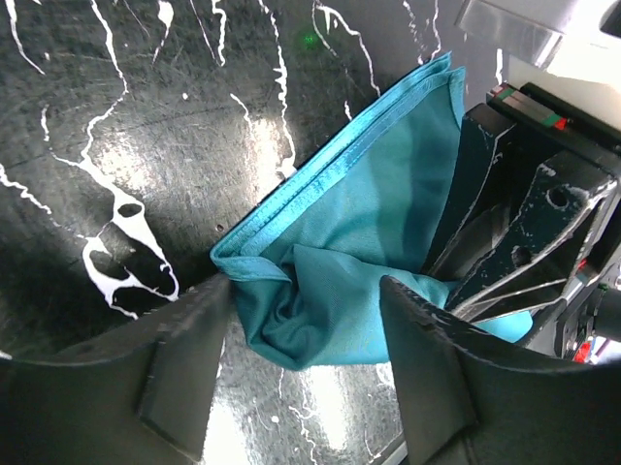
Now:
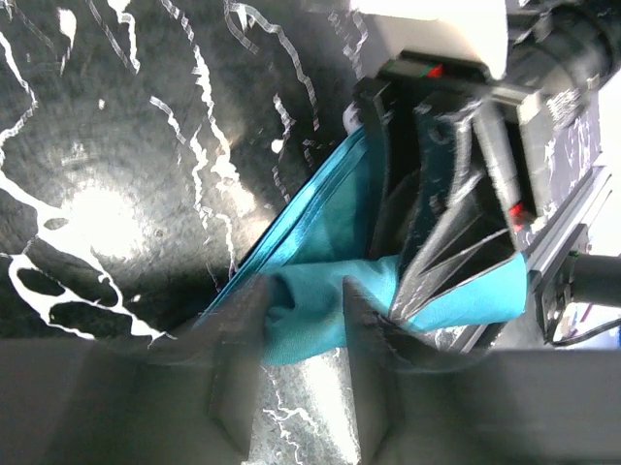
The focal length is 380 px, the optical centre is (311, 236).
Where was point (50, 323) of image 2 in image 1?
[113, 305]
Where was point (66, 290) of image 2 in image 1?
[130, 275]
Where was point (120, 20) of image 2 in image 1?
[214, 11]
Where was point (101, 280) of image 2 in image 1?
[162, 269]
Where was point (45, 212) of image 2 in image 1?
[121, 198]
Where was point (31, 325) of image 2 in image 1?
[96, 306]
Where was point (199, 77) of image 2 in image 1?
[279, 75]
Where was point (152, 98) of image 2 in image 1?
[231, 95]
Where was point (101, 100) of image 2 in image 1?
[185, 93]
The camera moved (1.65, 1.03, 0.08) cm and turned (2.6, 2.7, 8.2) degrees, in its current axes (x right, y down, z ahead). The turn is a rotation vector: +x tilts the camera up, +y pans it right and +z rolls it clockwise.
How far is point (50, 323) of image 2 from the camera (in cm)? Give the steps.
In image 1: (113, 305)
Lens distortion: small
Without the rotation = (113, 305) rotated by (-2.6, -2.7, -8.2) degrees = (101, 355)
Parallax in x = 101 - 50 = 51 px
Pixels from centre = 101 - 311 = -210 px
Depth = (focal length * move right - pixels from centre * move ahead) / parallax = (380 * 1.65 - (-210) * 0.08) / 51 = (627 - (-16.8)) / 51 = 643.8 / 51 = 12.6 cm
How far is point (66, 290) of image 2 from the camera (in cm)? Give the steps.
In image 1: (130, 275)
Lens distortion: small
Without the rotation = (130, 275) rotated by (-2.6, -2.7, -8.2) degrees = (115, 321)
Parallax in x = 115 - 66 = 49 px
Pixels from centre = 115 - 311 = -196 px
Depth = (focal length * move right - pixels from centre * move ahead) / parallax = (380 * 1.65 - (-196) * 0.08) / 49 = (627 - (-15.68)) / 49 = 642.68 / 49 = 13.1 cm
